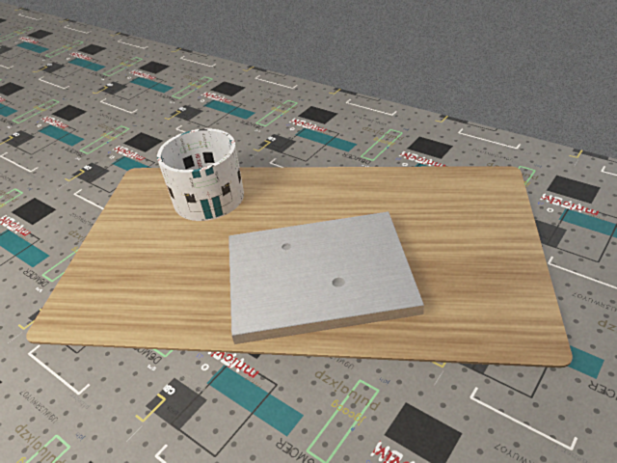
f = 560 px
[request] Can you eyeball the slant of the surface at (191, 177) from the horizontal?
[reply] 89 deg
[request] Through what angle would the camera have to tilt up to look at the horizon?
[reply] 41 deg
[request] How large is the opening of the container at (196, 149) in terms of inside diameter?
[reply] 0.07 metres
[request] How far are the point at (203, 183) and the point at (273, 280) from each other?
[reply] 0.13 metres
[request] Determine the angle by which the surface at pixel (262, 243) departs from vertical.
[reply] 90 deg
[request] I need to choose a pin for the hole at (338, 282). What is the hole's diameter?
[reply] 0.01 metres
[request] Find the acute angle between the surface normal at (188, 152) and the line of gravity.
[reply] 89 deg
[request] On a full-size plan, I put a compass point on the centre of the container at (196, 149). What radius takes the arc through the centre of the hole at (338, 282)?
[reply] 0.21 metres
